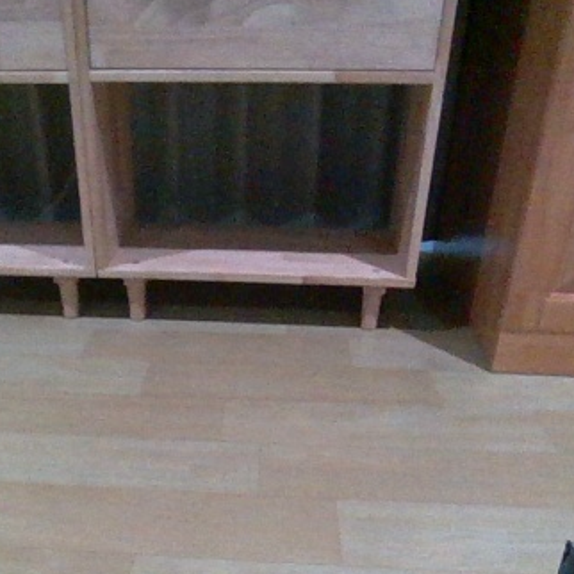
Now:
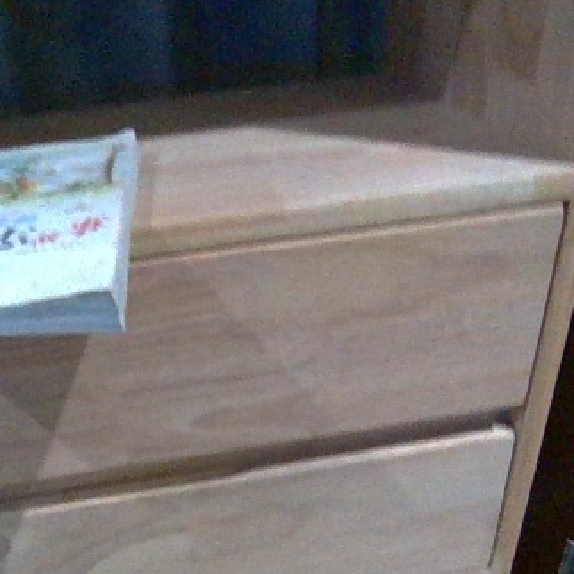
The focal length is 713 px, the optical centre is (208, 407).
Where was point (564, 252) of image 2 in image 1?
out of view
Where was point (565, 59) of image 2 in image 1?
out of view
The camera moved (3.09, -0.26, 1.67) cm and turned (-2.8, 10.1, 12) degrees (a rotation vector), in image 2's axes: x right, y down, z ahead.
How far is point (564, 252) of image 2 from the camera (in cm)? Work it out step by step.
Same point in image 1: out of view, so can't triangulate
Depth ~ 39.2 cm
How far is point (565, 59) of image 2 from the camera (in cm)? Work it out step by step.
Same point in image 1: out of view, so can't triangulate
Depth ~ 36.3 cm
